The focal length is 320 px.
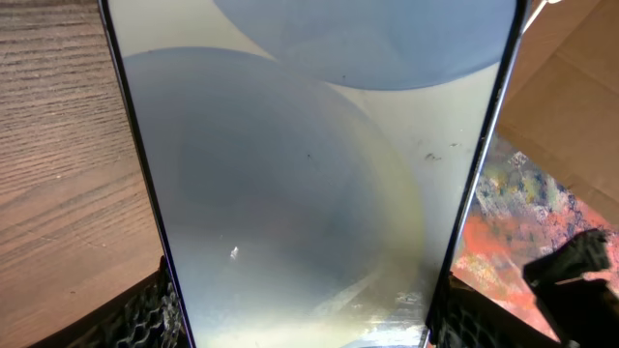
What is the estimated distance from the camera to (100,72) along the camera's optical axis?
138 millimetres

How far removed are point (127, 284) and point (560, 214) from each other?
95.6cm

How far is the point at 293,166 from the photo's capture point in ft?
0.222

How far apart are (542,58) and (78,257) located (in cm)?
84.4

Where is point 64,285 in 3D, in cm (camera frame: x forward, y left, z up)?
(23.5, 18.6, -8.4)

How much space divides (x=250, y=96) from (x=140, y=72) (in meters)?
0.021

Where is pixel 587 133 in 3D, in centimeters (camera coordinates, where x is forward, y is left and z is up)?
(69.3, -61.7, 9.1)

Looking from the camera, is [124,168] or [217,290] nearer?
[217,290]

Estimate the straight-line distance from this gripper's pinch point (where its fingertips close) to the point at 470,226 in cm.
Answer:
106.9

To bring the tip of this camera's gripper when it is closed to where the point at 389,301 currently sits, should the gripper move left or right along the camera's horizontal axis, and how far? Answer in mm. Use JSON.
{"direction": "right", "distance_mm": 22}

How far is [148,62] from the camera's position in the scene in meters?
0.058

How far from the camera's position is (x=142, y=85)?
0.060 meters

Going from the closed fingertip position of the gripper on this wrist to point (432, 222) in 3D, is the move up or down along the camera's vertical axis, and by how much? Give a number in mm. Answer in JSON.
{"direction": "up", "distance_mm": 22}

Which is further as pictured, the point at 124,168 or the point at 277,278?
the point at 124,168

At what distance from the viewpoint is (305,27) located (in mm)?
55

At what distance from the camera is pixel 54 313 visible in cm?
25.5

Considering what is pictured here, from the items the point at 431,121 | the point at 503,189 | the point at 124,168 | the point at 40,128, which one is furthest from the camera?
the point at 503,189

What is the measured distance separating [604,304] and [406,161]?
1.123ft

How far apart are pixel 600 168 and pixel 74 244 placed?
947 millimetres

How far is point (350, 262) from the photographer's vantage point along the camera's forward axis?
3.11 inches

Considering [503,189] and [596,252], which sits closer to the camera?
[596,252]

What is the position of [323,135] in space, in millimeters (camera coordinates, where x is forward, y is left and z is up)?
(64, -3, 8)

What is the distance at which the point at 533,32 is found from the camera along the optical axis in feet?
1.571

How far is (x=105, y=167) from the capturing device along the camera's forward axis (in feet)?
0.584

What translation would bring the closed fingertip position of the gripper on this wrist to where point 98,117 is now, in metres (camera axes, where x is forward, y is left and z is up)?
(0.057, 0.103, 0.062)

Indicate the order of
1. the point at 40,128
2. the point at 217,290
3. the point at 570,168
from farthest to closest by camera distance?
1. the point at 570,168
2. the point at 40,128
3. the point at 217,290
